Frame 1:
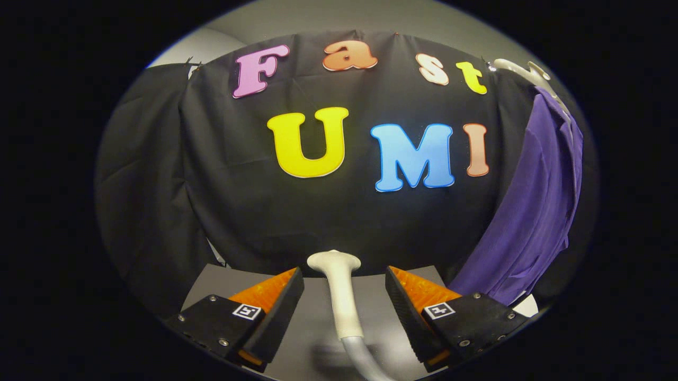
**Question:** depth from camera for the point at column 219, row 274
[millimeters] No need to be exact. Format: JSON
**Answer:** {"estimate_mm": 288}

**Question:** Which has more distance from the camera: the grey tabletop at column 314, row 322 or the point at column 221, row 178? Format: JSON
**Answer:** {"estimate": "point at column 221, row 178"}

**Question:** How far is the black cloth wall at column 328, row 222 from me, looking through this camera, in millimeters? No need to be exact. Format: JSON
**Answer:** {"estimate_mm": 708}

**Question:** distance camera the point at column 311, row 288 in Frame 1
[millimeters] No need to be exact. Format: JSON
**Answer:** {"estimate_mm": 283}

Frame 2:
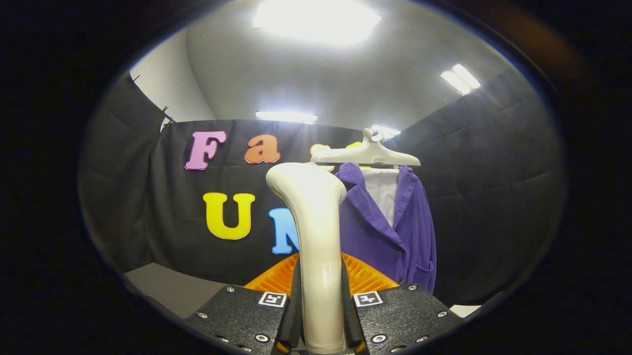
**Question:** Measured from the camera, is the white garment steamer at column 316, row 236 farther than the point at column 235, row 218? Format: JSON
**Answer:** {"estimate": false}

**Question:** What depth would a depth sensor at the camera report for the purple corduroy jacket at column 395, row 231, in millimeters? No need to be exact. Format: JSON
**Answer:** {"estimate_mm": 381}

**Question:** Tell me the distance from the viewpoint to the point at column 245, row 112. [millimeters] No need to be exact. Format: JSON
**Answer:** {"estimate_mm": 2338}

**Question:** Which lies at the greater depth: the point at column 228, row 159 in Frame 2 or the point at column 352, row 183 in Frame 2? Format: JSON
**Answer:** {"estimate": "point at column 228, row 159 in Frame 2"}

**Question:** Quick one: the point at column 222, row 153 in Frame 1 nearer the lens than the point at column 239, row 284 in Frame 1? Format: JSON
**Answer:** {"estimate": false}

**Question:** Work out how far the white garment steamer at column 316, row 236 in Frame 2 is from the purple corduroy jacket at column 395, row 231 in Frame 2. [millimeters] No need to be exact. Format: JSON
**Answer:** {"estimate_mm": 349}

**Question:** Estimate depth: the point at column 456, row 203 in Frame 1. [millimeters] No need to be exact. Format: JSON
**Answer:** {"estimate_mm": 707}

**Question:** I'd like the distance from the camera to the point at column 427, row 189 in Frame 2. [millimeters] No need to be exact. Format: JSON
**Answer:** {"estimate_mm": 849}

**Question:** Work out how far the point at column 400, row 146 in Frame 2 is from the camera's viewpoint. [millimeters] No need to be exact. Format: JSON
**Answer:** {"estimate_mm": 1147}

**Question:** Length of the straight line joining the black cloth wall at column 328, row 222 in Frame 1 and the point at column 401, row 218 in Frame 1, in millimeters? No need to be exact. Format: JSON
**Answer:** {"estimate_mm": 316}

